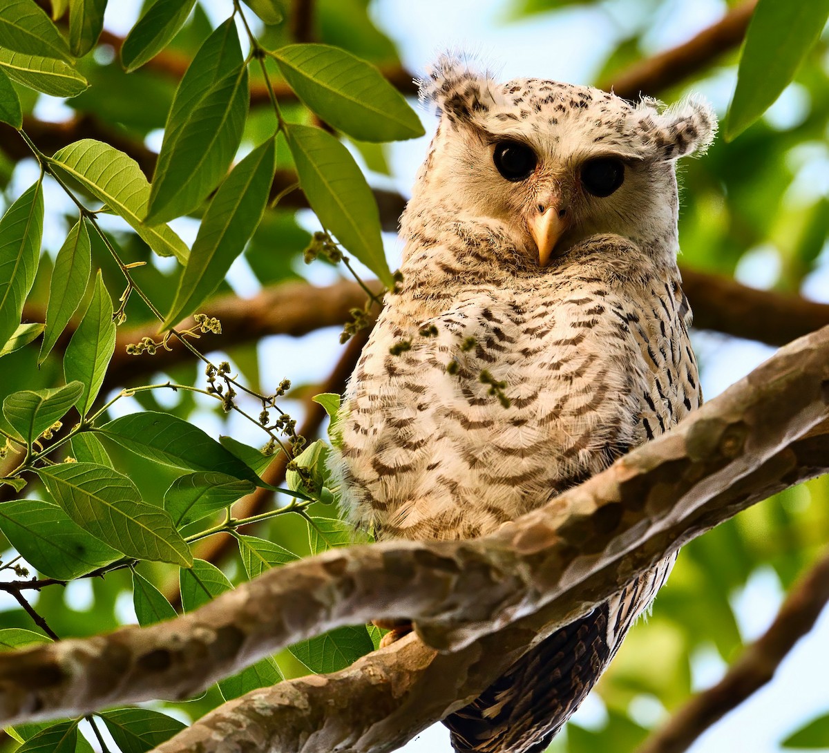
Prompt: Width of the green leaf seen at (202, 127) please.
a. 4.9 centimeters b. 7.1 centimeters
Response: a

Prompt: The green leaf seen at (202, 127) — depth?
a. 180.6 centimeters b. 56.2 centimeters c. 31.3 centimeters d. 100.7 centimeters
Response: d

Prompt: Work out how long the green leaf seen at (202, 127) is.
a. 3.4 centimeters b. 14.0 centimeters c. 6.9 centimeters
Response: b

